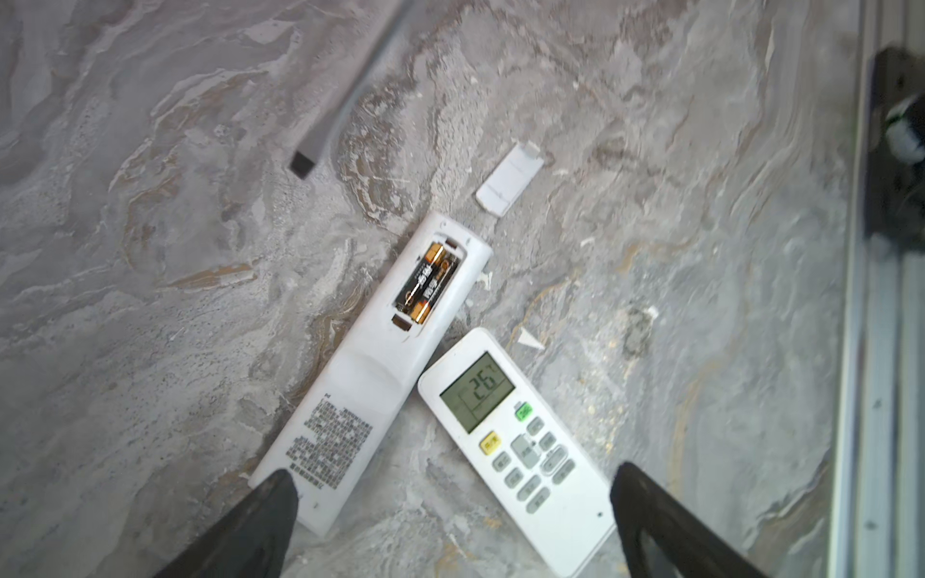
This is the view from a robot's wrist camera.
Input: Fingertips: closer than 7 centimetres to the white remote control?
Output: nope
